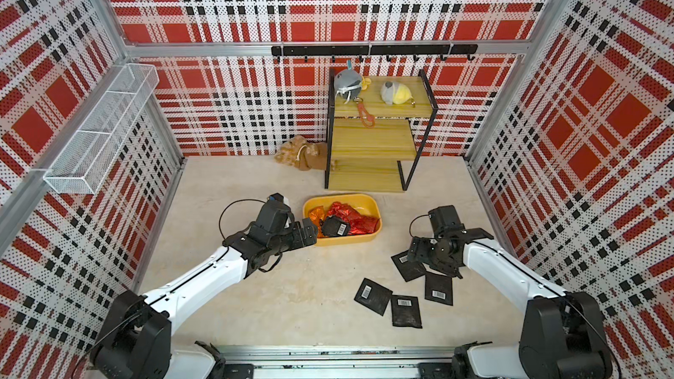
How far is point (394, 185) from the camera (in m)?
1.135
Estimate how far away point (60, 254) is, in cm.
69.7
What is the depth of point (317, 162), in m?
1.099
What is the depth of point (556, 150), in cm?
85.1
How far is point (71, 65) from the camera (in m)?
0.738
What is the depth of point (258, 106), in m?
1.113
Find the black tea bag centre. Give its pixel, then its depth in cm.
(375, 297), 88.5 cm
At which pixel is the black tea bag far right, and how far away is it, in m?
(438, 288), 0.897 m
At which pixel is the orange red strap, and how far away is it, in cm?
(368, 120), 86.5 cm
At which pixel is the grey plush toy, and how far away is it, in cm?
(348, 83), 86.7 cm
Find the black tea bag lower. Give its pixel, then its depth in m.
(406, 313), 0.852 m
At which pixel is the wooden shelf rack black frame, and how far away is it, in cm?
(379, 145), 102.7 cm
